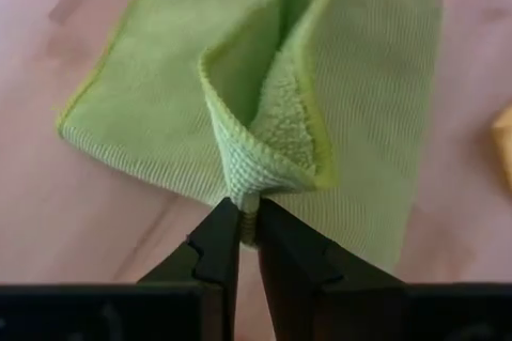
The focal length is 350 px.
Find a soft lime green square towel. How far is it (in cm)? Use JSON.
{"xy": [341, 95], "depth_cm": 15.9}
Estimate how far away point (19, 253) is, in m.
0.173
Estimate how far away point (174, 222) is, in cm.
17.6
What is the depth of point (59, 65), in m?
0.189
